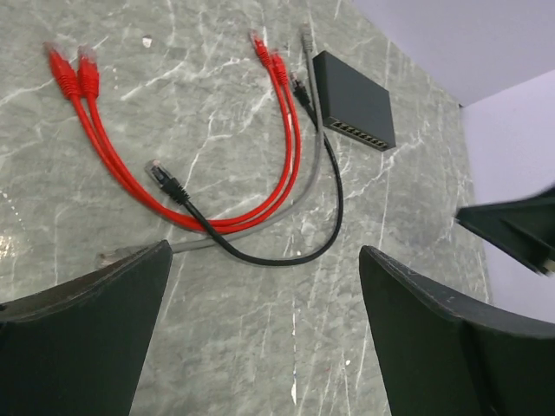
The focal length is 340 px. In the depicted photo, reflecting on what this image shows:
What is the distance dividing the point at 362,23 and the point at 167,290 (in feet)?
1.874

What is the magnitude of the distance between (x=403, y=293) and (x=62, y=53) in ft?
0.977

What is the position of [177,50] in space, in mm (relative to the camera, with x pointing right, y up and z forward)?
(-97, 156, 330)

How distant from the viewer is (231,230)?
0.322 metres

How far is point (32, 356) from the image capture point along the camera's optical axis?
0.221ft

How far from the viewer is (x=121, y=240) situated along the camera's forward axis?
0.259 metres

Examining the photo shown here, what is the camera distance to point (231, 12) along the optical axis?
392mm

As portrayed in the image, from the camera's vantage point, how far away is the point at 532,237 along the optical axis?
29.7 cm

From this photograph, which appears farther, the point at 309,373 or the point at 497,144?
the point at 497,144

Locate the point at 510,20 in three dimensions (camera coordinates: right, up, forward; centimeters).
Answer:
(44.5, 36.1, 63.8)

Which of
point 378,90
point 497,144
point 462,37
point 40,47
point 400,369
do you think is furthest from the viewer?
point 497,144

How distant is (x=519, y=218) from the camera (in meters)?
0.305

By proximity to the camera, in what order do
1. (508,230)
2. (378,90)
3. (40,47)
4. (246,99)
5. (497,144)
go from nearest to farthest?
(40,47) < (508,230) < (246,99) < (378,90) < (497,144)

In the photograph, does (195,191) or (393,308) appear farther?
(195,191)

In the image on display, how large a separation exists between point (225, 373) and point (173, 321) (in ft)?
0.224

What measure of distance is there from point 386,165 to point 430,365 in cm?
50.5

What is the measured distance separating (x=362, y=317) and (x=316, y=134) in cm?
24.2

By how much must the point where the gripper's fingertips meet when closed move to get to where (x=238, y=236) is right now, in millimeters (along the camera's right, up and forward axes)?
(-30, -7, 180)

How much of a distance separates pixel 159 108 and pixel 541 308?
0.832 m

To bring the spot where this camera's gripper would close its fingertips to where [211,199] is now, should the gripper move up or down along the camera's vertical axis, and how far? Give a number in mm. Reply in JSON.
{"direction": "up", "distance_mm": 28}

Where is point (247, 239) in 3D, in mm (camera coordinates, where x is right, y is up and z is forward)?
(-29, -29, 337)

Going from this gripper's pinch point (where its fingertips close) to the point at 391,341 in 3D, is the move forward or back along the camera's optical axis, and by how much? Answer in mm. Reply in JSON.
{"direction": "back", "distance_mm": 45}

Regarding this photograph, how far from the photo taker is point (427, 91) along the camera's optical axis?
2.436ft

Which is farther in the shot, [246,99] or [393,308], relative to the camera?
[246,99]

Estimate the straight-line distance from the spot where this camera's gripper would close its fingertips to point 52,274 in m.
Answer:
0.165

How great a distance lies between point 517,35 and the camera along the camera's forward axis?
669 millimetres

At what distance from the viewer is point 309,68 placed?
1.526ft
